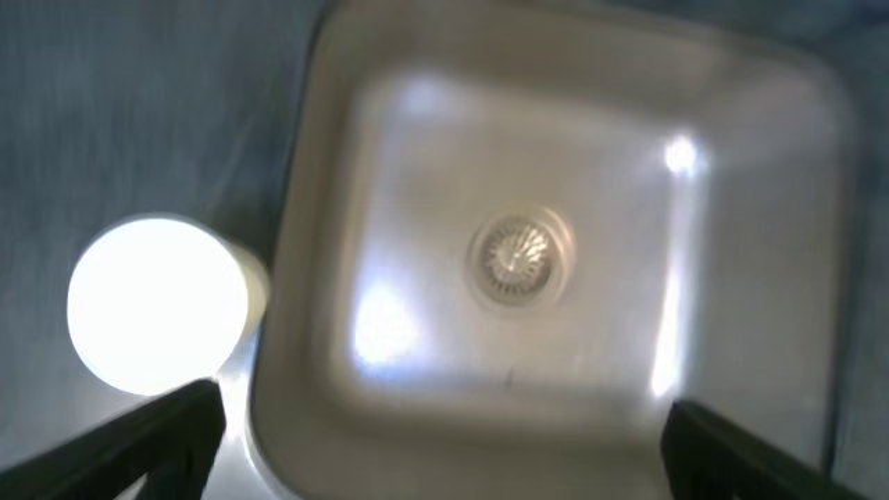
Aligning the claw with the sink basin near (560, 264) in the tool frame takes 76mm right and 80mm down.
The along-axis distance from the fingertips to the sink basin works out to 200mm.
